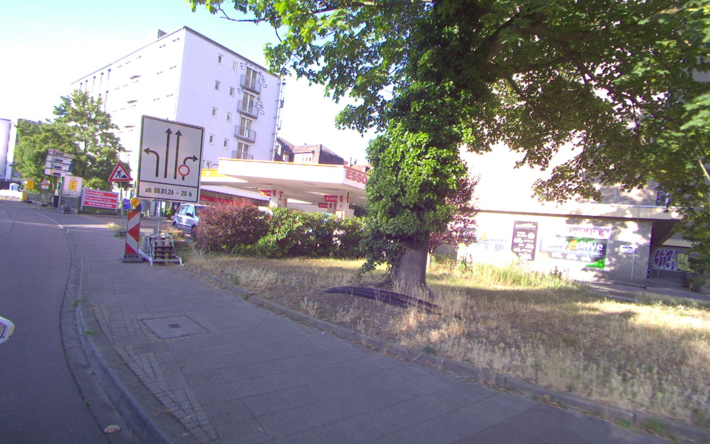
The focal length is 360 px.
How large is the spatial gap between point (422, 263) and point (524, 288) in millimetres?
5555

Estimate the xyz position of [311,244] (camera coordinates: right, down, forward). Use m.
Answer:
(-1.47, 0.40, 11.82)

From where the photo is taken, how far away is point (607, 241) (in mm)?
20482

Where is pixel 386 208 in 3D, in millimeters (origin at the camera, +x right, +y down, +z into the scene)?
(458, -351, 5616)

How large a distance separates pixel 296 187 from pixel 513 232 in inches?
574

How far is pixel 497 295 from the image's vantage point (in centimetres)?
836

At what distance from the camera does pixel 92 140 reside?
33.1 meters

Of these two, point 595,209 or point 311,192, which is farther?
point 311,192

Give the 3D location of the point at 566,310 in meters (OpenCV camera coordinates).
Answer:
(4.31, 1.54, 7.50)

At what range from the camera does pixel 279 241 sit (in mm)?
11355

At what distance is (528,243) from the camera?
910 inches

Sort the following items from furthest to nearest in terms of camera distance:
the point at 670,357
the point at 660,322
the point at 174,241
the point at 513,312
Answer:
the point at 174,241, the point at 660,322, the point at 513,312, the point at 670,357

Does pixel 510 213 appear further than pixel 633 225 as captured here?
Yes

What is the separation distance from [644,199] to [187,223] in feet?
76.0

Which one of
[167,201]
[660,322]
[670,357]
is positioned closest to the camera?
[670,357]

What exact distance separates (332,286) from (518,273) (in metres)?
7.08

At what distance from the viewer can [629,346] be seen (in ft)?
16.4

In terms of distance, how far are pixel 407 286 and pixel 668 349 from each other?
146 inches

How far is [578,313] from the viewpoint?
7.12 m

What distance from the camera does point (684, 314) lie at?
29.4 ft

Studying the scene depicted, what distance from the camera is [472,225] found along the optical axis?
40.3ft

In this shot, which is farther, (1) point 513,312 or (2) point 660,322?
(2) point 660,322

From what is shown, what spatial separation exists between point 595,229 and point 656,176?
17511 millimetres
